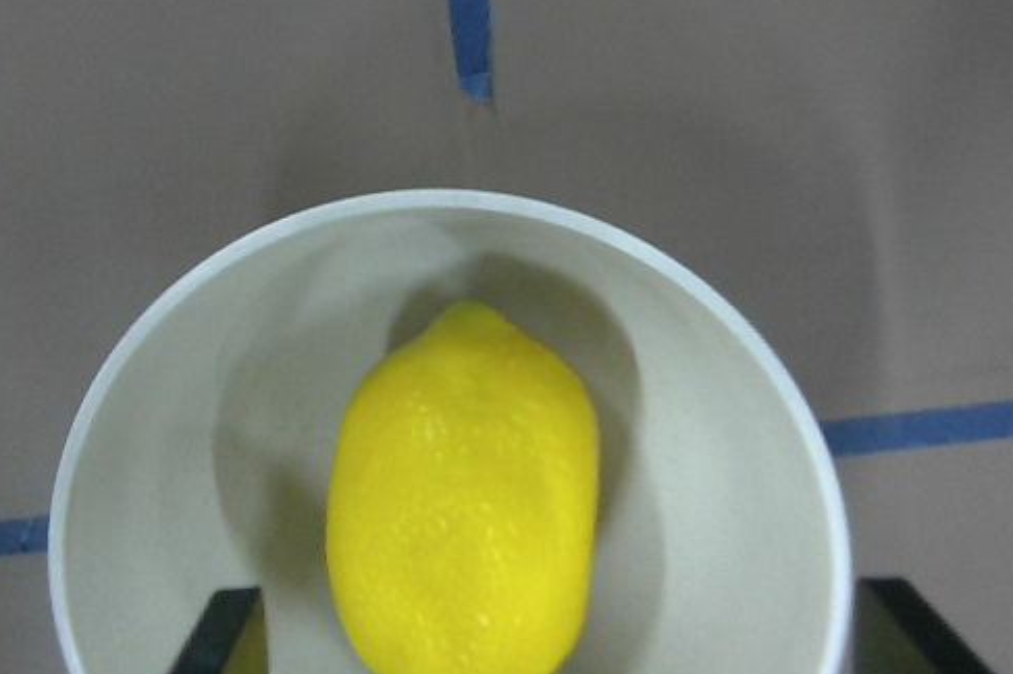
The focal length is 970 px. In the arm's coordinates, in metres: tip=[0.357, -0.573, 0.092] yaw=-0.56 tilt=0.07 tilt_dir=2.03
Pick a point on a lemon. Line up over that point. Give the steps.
Lemon: at (462, 537)
Spot straight below the gripper: (551, 532)
Error right in the image ≈ -0.017 m
Error up in the image ≈ 0.000 m
Image right, in the arm's axes = (cos(yaw), sin(yaw)) = (cos(-0.56), sin(-0.56)) = (0.847, -0.531)
Image up, in the arm's axes = (-sin(yaw), cos(yaw)) = (0.531, 0.847)
Move = error right · image right + error up · image up = -0.017 · (0.847, -0.531) + 0.000 · (0.531, 0.847) = (-0.014, 0.009) m
Target = tip + move = (0.357, -0.573) + (-0.014, 0.009) = (0.343, -0.564) m
Length of the move = √((-0.014)² + 0.009²) = 0.017 m
Lined up already (within 0.02 m)? 0.017 < 0.02, so yes
